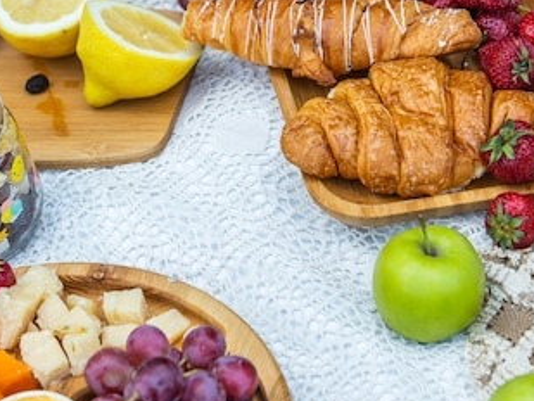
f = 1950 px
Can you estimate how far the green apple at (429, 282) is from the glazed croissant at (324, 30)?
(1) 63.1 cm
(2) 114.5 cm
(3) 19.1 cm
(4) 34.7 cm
3
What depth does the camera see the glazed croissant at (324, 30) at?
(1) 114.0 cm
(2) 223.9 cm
1
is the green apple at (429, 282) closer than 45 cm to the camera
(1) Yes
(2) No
2
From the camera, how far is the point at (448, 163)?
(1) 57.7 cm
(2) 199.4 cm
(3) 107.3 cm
3
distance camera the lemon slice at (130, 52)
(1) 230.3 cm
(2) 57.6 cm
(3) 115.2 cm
3
